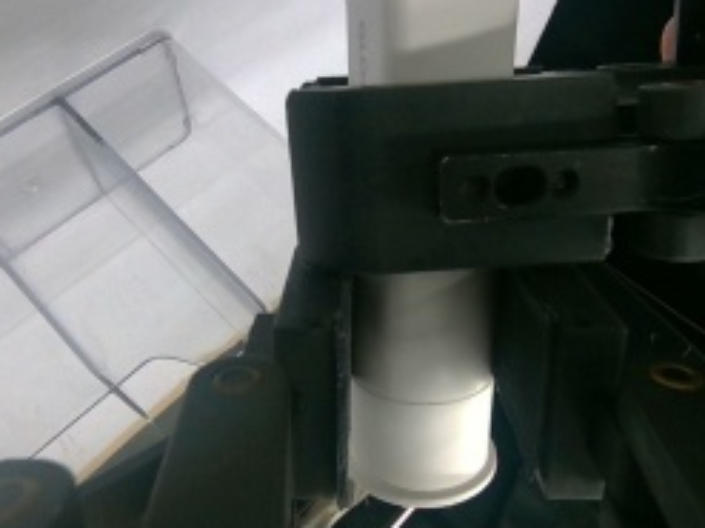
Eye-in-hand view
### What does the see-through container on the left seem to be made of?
Clear plastic

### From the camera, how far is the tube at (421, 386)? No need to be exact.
Approx. 9 centimeters.

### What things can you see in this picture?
I can see a black gripper, a white tube-like object with a rounded cap, and a clear divided container on a pale surface.

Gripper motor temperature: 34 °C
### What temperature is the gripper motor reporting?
34 °C

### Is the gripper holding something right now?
Yes, a white object is held between its black jaws.

